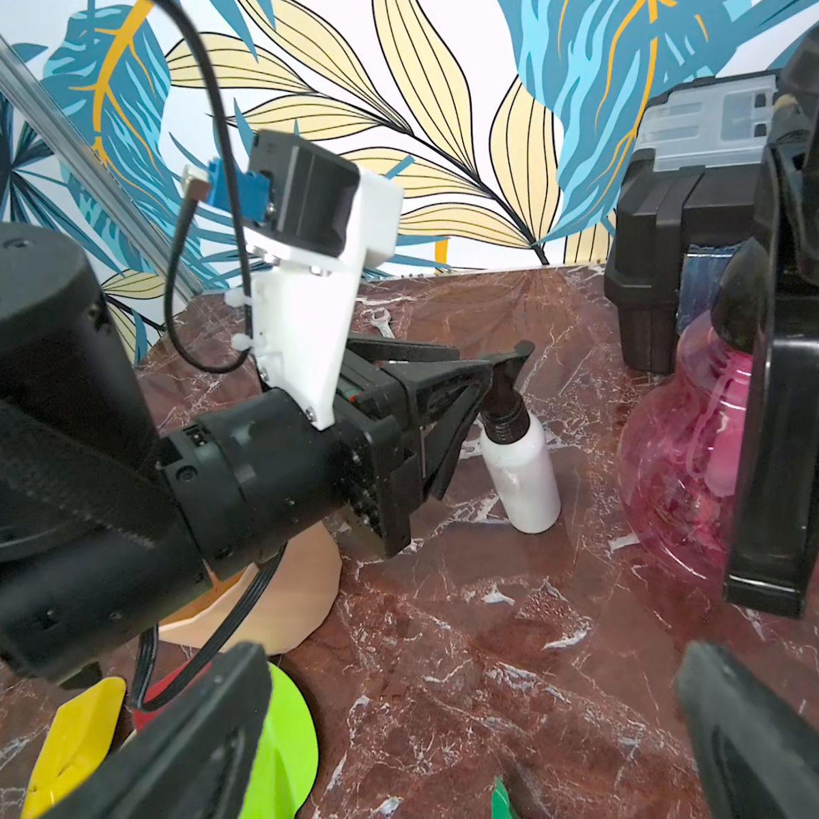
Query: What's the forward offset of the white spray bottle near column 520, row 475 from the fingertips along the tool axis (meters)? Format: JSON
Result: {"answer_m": 0.210}
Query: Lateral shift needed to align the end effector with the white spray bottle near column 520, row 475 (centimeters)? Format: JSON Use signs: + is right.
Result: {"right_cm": 3.2}
